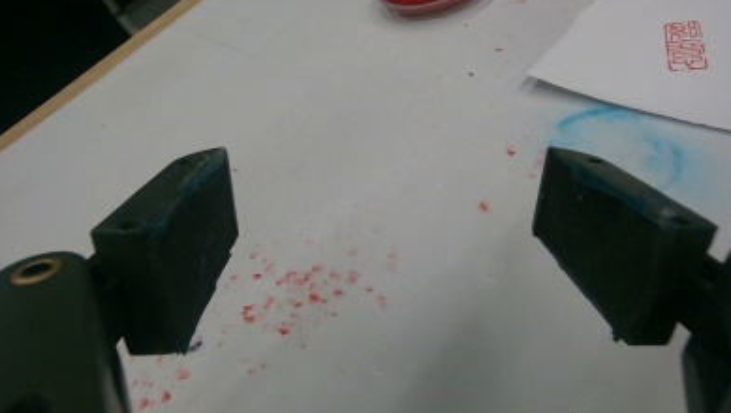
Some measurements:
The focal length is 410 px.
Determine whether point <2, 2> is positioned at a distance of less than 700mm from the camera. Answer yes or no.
No.
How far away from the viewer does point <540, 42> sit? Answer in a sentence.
It's about 206mm away.
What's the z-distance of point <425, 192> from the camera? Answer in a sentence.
I'd estimate 175mm.
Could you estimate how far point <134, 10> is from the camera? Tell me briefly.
About 1432mm.
